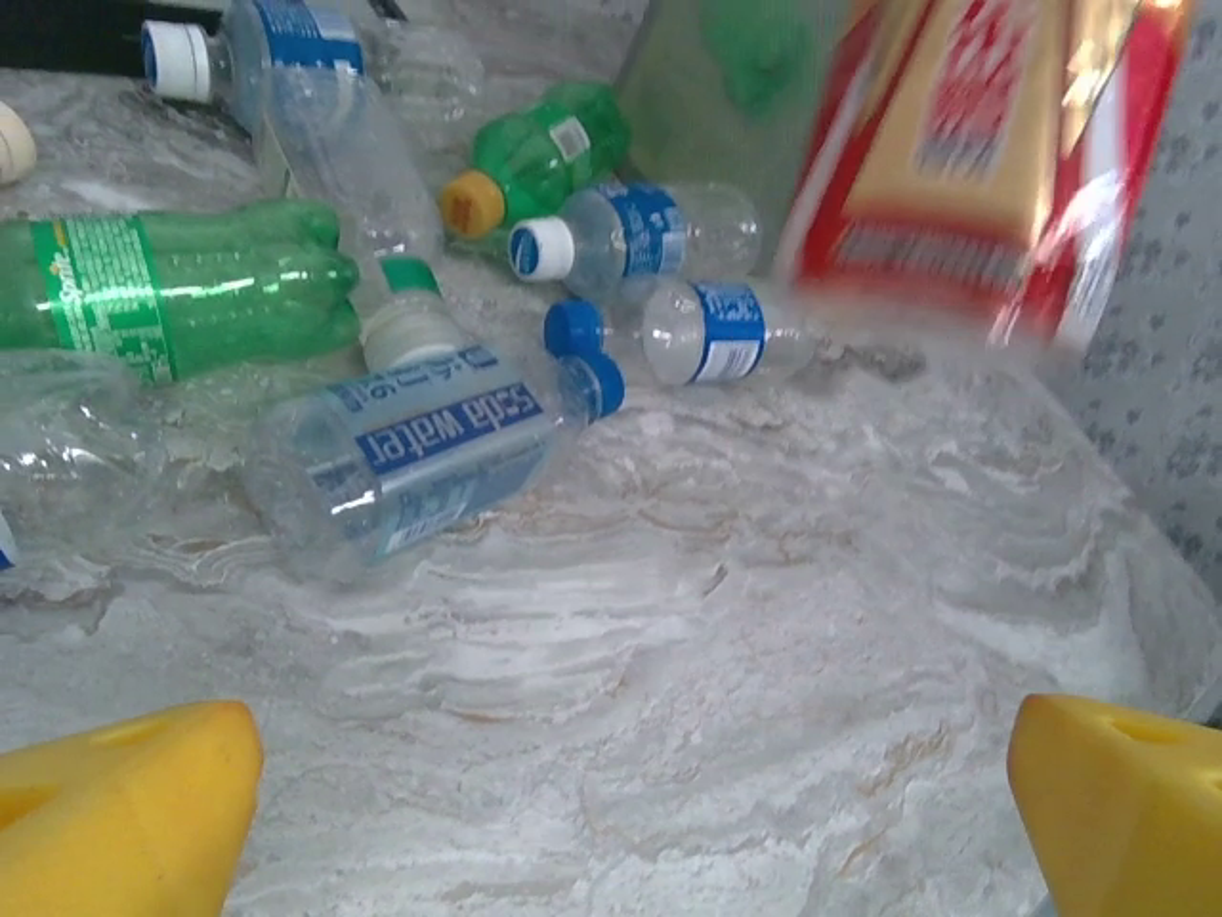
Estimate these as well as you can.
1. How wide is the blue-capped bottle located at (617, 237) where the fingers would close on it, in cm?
6.3 cm
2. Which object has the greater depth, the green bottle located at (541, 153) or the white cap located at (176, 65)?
the green bottle
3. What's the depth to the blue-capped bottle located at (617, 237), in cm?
38.7 cm
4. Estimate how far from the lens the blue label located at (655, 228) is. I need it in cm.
39.8 cm
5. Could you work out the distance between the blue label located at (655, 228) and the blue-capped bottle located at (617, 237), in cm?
2.4 cm
